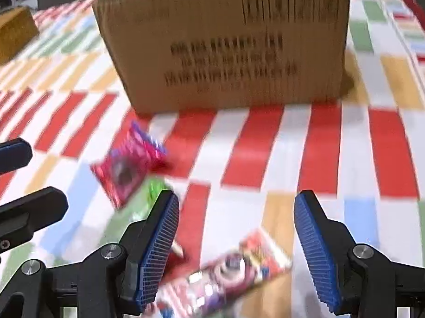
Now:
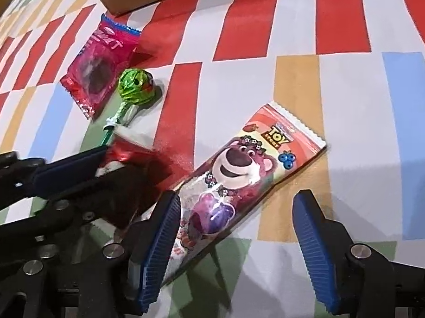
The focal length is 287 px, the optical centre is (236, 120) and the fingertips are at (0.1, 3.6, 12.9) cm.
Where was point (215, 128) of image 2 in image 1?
[217, 239]
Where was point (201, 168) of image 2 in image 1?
[205, 266]
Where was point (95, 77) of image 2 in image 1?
[123, 175]
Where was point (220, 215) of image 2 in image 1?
[215, 298]
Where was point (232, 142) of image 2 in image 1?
[229, 253]
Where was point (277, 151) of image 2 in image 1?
[259, 264]
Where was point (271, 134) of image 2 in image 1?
[256, 252]
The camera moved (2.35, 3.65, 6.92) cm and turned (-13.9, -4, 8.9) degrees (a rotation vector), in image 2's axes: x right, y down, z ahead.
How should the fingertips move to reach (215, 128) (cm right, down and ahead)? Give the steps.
In image 1: (217, 239)
Lens distortion: too large to triangulate
Depth ≈ 16.4 cm
Right of the camera = (x - centre x) × depth / focal length = (215 - 236) × 16.4 / 287 = -1.2 cm
Down from the camera = (y - centre y) × depth / focal length = (128 - 120) × 16.4 / 287 = 0.5 cm
From the fingertips = (right, down, depth) - fingertips = (-1.2, 0.5, 16.4) - (0.1, 3.6, 12.9) = (-1.3, -3.1, 3.5) cm
Between the fingers? no
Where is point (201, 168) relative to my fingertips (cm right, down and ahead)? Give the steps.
In image 1: (205, 266)
Lens distortion: significant, but it mostly cancels in the depth
Without the rotation = (205, 266) rotated by (13.9, 4, -8.9) degrees = (243, 188)
Shift in x = 243 - 201 = 42 px
Pixels from centre = 243 - 236 = 7 px
Depth = (focal length × move right - pixels from centre × move ahead) / shift = (287 × 2.35 - 7 × 6.92) / 42 = (674.45 - 48.44) / 42 = 626.01 / 42 = 14.9 cm
Right of the camera = (x - centre x) × depth / focal length = (201 - 236) × 14.9 / 287 = -1.8 cm
Down from the camera = (y - centre y) × depth / focal length = (168 - 120) × 14.9 / 287 = 2.5 cm
From the fingertips = (right, down, depth) - fingertips = (-1.8, 2.5, 14.9) - (0.1, 3.6, 12.9) = (-1.9, -1.1, 2.0) cm
Between the fingers? no
